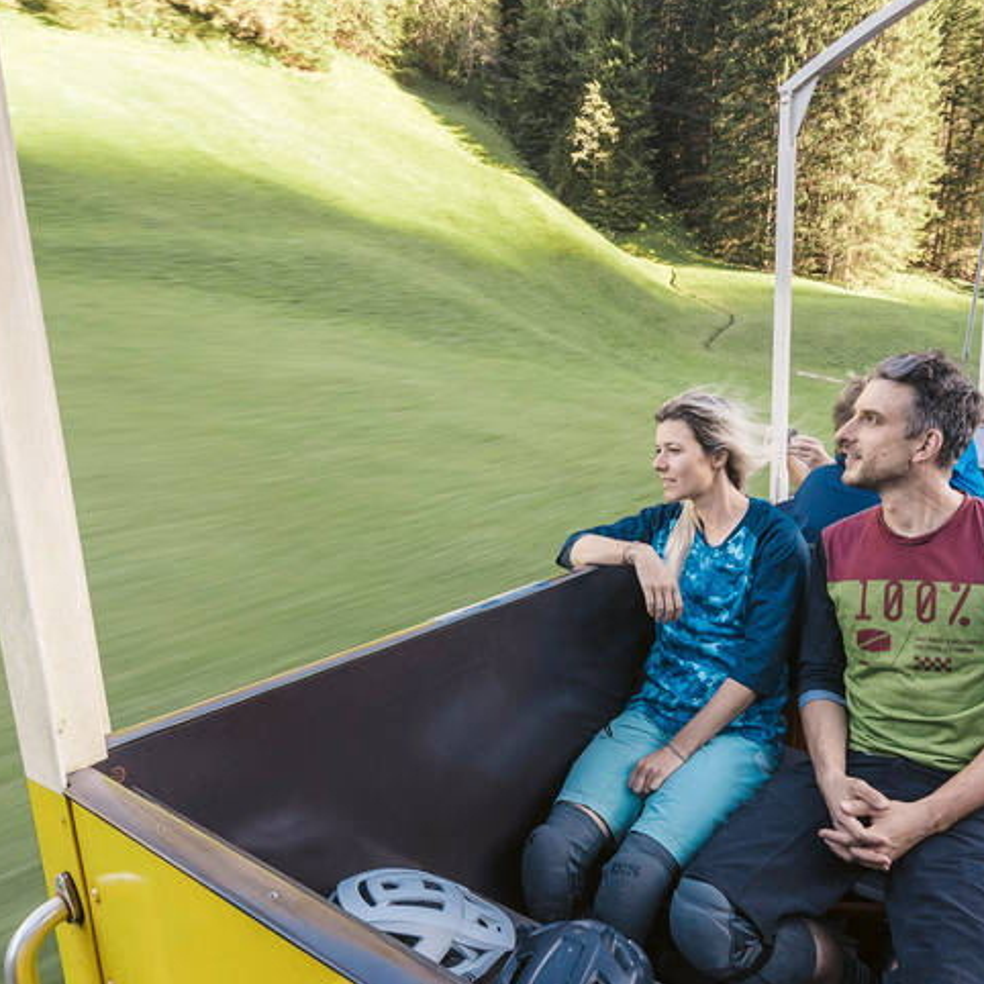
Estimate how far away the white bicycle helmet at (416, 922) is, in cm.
138.6
